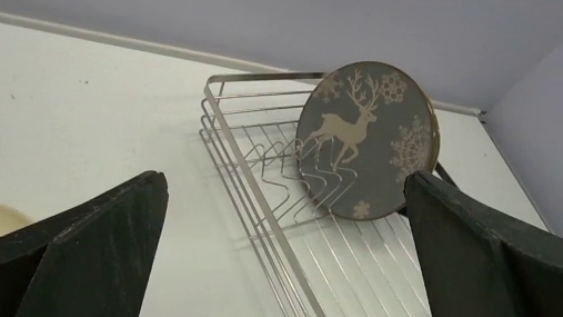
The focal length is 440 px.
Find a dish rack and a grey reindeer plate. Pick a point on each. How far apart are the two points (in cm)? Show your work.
Dish rack: pixel (345, 280), depth ≈ 55.5 cm
Grey reindeer plate: pixel (368, 127), depth ≈ 58.2 cm
Gap in the image plane ≈ 19.9 cm
Depth gap = 58.2 − 55.5 = 2.7 cm
Distance = √(gap in the image plane² + depth gap²) = √(19.9² + 2.7²) = 20.1 cm
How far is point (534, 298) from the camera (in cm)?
6.8
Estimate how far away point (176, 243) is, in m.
0.489
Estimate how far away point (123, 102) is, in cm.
58.7
